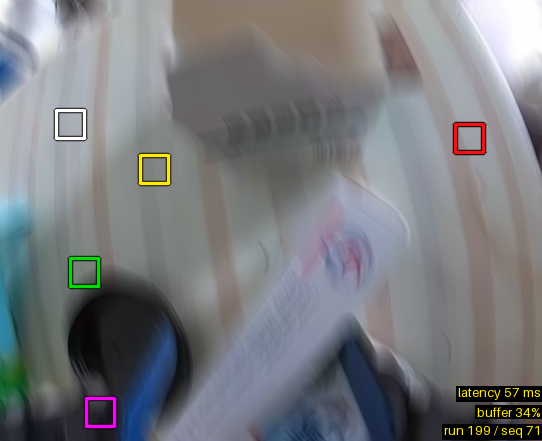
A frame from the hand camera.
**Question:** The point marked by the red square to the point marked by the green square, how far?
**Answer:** 256 millimeters

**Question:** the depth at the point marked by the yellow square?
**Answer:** 173 millimeters

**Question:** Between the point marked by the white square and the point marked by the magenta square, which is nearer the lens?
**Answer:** the point marked by the magenta square

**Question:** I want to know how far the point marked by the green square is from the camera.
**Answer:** 175 millimeters

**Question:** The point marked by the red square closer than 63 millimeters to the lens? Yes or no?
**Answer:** no

